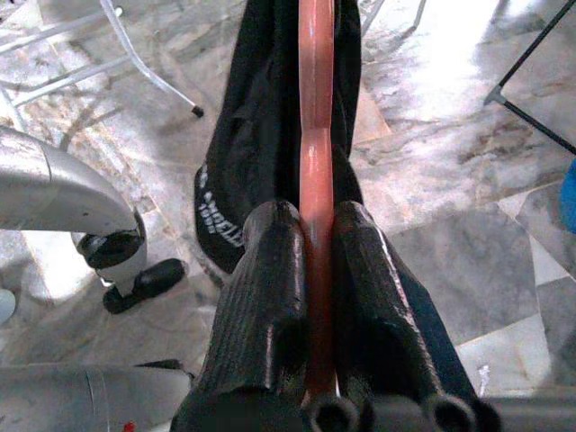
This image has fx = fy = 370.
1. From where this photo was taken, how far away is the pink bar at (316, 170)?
roughly 9.4 cm
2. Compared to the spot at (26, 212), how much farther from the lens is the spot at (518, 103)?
roughly 83.9 cm
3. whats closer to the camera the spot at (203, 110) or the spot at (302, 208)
the spot at (302, 208)
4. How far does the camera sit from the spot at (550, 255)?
roughly 94.9 cm
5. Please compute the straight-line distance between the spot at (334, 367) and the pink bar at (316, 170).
roughly 4.7 cm
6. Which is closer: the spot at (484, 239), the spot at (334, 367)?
the spot at (334, 367)
